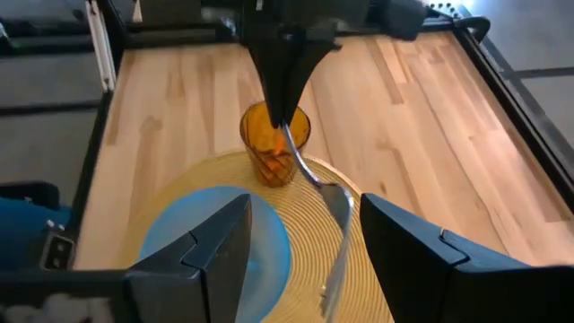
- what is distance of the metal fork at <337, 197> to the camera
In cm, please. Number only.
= 15.6
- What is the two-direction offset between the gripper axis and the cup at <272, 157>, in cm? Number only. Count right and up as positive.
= [-2.7, -6.5]
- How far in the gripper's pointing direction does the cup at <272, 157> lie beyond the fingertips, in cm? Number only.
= 23.3
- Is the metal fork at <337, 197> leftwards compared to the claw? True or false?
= false
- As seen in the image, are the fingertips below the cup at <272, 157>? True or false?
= true
